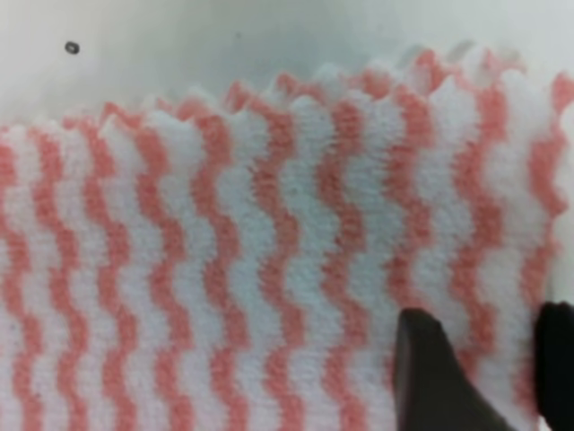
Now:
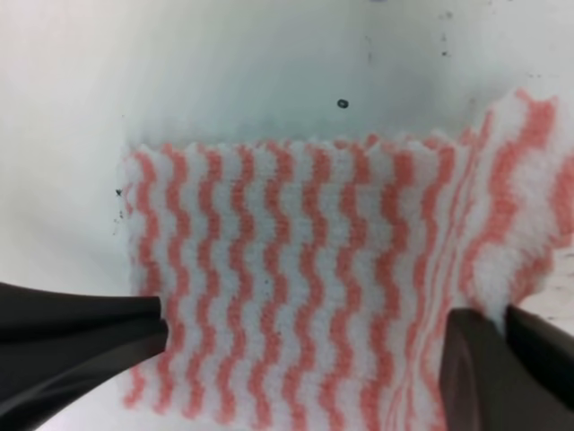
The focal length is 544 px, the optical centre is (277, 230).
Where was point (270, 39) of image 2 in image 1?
out of view
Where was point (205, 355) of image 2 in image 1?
out of view
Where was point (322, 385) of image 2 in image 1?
out of view
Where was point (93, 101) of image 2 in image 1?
out of view
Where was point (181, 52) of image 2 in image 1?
out of view
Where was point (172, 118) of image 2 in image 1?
out of view
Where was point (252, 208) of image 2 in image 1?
out of view
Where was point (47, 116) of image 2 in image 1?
out of view
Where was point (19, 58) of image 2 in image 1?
out of view
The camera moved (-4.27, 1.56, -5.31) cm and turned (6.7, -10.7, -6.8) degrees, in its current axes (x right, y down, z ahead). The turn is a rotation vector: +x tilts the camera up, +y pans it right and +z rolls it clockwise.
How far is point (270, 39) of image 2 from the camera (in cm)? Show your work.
Match in image 1: out of view, so can't triangulate
Depth ~ 20.4 cm
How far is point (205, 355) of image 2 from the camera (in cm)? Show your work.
Match in image 1: out of view, so can't triangulate
Depth ~ 18.0 cm
